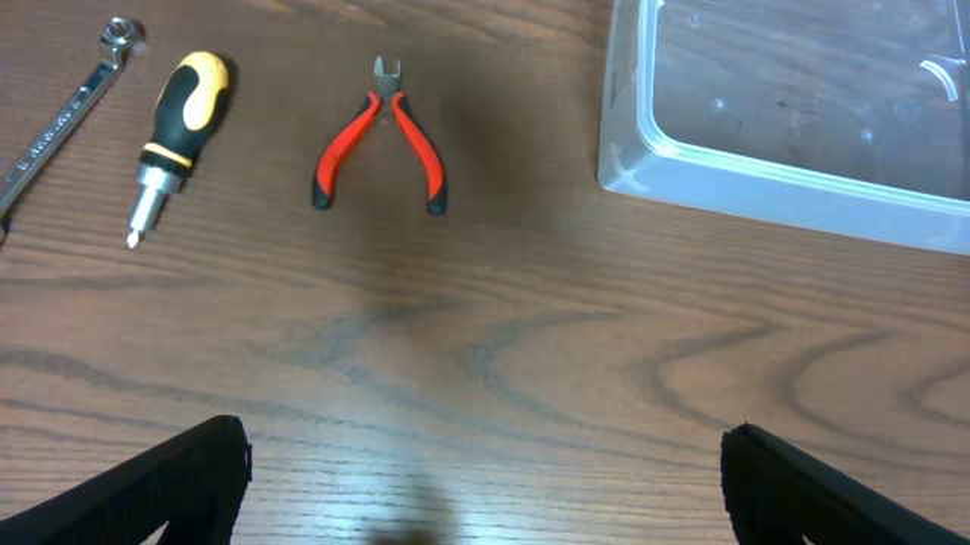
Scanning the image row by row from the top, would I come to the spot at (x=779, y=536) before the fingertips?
No.
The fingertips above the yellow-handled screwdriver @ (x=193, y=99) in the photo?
No.
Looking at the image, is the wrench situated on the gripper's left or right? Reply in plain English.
To line up with the wrench, the gripper must shift left.
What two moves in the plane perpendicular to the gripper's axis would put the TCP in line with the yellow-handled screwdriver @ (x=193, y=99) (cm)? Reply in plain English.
The sideways and vertical offset from the gripper's axis to the yellow-handled screwdriver @ (x=193, y=99) is 16.7 centimeters to the left and 3.9 centimeters up.
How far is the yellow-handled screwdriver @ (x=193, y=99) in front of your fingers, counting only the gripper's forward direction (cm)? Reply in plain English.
Only counting the approach direction, the yellow-handled screwdriver is forward of the fingertip plane by 22.0 centimeters.
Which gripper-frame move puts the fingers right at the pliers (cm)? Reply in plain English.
To bring the fingertips to the pliers, the gripper must move 9.2 centimeters to the left, 0.7 centimeters up and 23.4 centimeters forward.
